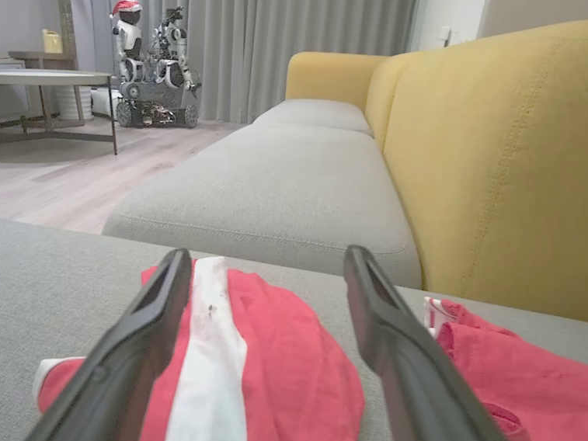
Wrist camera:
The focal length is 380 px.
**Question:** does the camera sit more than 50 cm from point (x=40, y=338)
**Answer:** no

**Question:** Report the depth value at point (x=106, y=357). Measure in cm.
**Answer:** I'd estimate 7.0 cm.

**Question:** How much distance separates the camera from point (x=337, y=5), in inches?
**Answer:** Approximately 131.3 in.

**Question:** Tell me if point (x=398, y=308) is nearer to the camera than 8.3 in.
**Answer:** yes

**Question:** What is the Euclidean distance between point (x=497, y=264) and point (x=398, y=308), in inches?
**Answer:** Roughly 20.0 in.

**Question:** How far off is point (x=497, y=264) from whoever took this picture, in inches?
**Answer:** 20.9 in, roughly.

